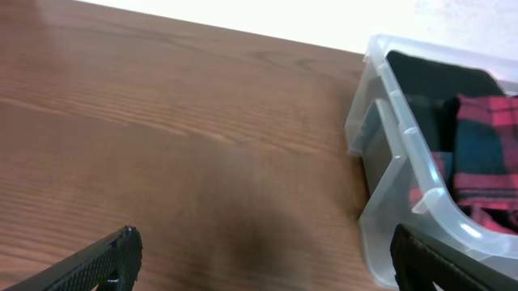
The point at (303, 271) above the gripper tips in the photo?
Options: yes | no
no
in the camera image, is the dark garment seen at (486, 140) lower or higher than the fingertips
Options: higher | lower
higher
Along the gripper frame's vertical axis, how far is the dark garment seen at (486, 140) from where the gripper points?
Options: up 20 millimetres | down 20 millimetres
down 20 millimetres
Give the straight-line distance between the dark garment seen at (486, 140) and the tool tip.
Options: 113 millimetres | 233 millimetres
233 millimetres
